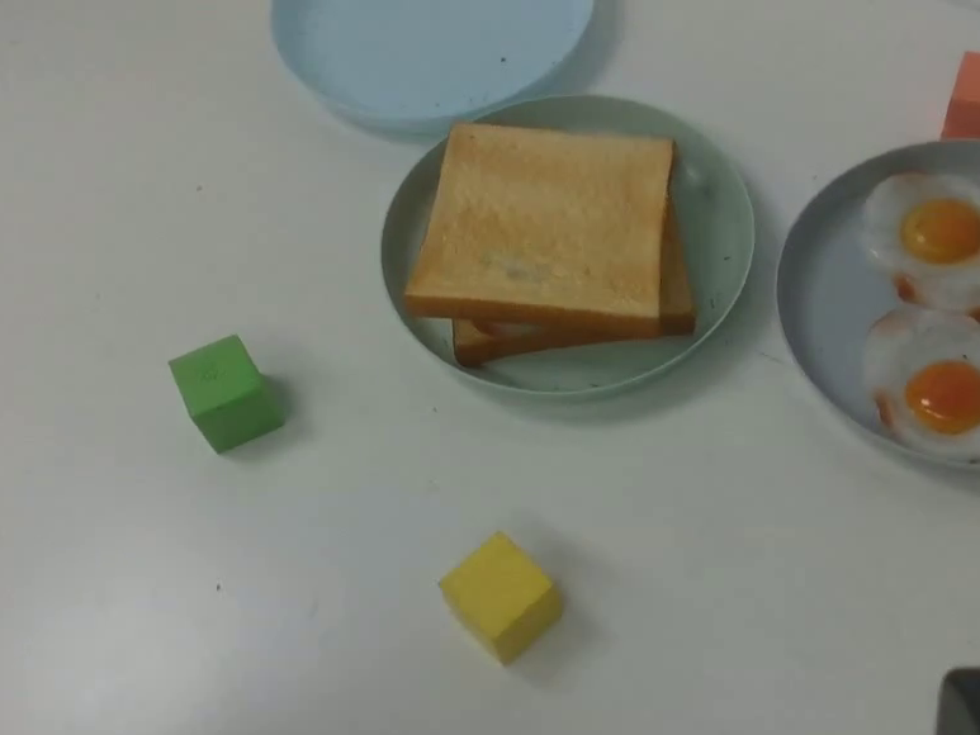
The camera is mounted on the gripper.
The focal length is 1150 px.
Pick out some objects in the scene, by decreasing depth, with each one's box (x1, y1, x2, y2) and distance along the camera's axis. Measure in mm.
- green plate: [382, 95, 756, 398]; 585 mm
- toast bread slice: [453, 207, 696, 368]; 545 mm
- toast bread slice: [404, 123, 676, 337]; 537 mm
- green cube: [169, 335, 284, 454]; 526 mm
- yellow cube: [440, 532, 562, 665]; 467 mm

